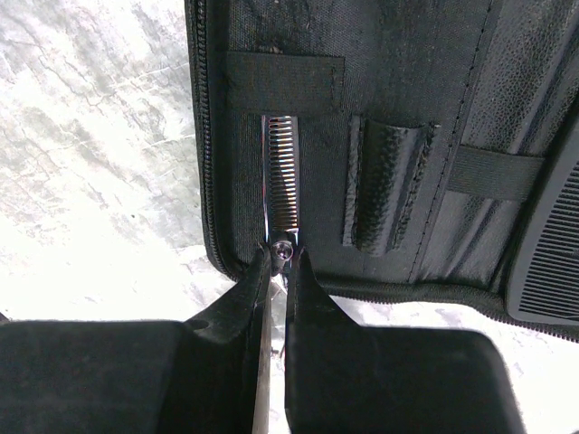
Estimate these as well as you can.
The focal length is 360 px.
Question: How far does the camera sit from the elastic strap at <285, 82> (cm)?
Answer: Close to 11.5 centimeters.

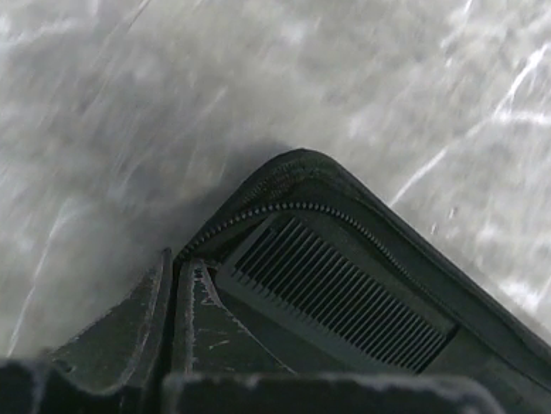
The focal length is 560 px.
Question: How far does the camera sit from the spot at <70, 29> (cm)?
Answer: Close to 13.6 centimeters.

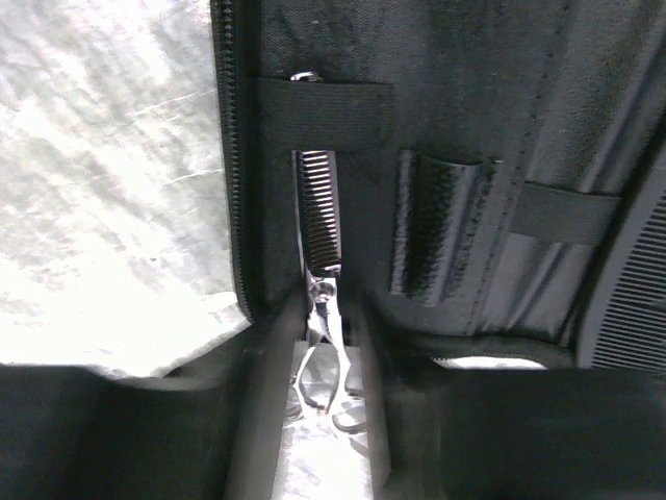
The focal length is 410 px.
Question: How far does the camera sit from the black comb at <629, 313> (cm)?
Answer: Close to 14.3 centimeters.

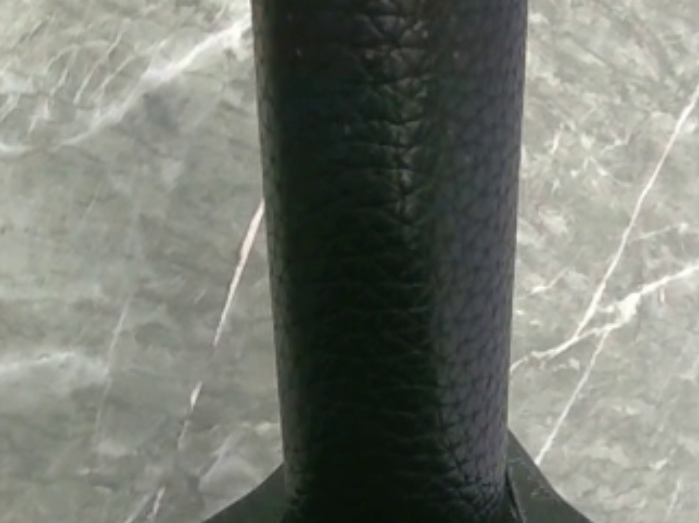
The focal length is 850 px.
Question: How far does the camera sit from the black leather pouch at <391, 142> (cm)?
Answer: Close to 8.5 centimeters.

